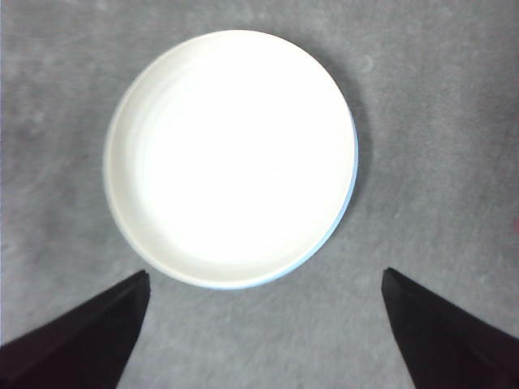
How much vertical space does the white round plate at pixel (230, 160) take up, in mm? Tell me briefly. It stands 26 mm high.
